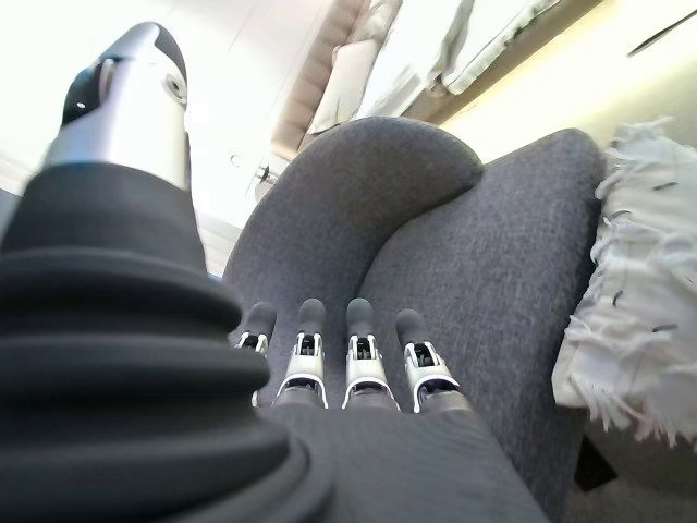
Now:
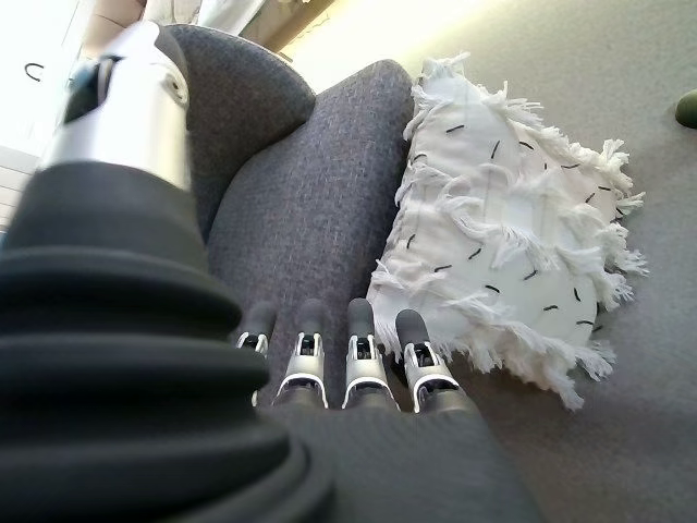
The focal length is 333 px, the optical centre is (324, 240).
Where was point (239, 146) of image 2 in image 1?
[400, 210]
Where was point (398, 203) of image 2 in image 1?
[594, 259]
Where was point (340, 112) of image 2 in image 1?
[516, 176]
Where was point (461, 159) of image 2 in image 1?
[676, 216]
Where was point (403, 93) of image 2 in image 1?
[591, 157]
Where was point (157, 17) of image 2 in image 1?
[323, 119]
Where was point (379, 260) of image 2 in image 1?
[574, 317]
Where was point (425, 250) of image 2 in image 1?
[638, 308]
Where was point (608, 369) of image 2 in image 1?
out of view
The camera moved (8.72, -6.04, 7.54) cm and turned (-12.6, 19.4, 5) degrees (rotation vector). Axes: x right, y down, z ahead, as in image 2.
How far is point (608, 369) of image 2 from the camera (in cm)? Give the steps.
Same point in image 1: out of view, so can't triangulate
Depth ≈ 53.6 cm
